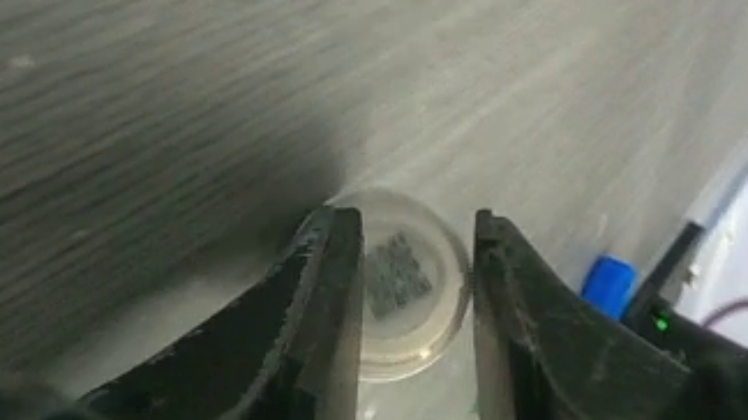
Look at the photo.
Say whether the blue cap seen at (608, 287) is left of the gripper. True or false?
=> false
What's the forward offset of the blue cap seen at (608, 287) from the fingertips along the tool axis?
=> 9.8 cm
